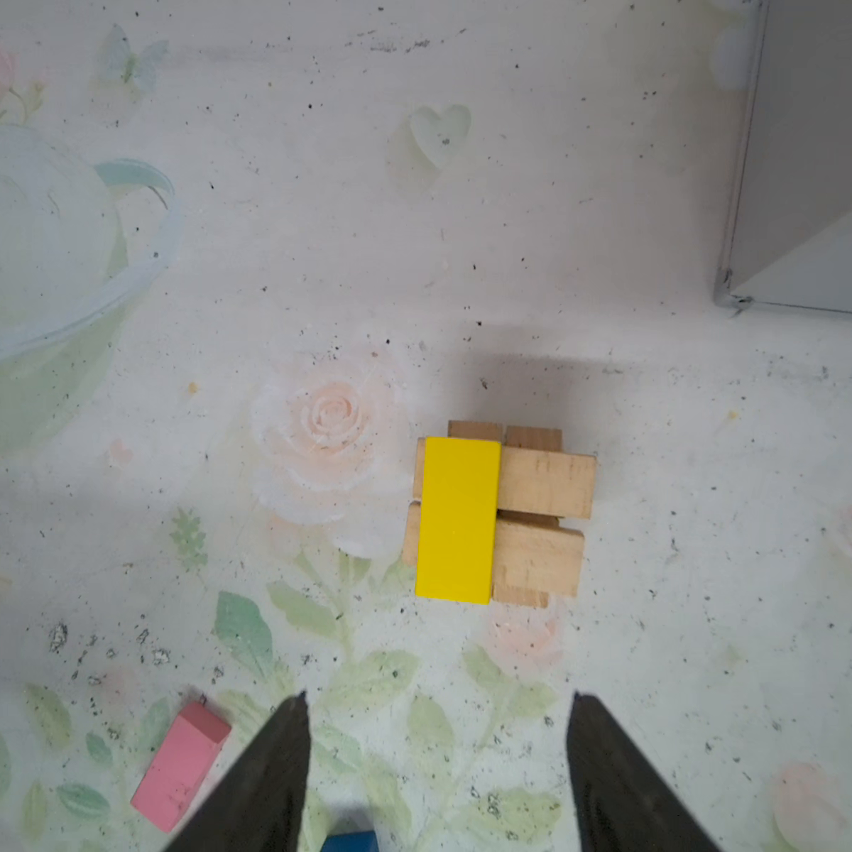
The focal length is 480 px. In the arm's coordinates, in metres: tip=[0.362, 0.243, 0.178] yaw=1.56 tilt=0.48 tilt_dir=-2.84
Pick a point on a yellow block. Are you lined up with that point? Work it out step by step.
Yellow block: at (456, 520)
Where the gripper would land: (471, 587)
Offset right in the image ≈ -0.006 m
Offset up in the image ≈ 0.024 m
Image right, in the arm's axes = (cos(yaw), sin(yaw)) = (cos(1.56), sin(1.56)) = (0.011, 1.000)
Image up, in the arm's axes = (-sin(yaw), cos(yaw)) = (-1.000, 0.011)
Move = offset right * image right + offset up * image up = -0.006 * (0.011, 1.000) + 0.024 * (-1.000, 0.011) = (-0.024, -0.006) m
New position = tip + move = (0.362, 0.243) + (-0.024, -0.006) = (0.338, 0.237) m
Distance to move = sqrt((-0.024)^2 + (-0.006)^2) = 0.025 m
Lined up (within 0.02 m)? 0.025 >= 0.02, so no
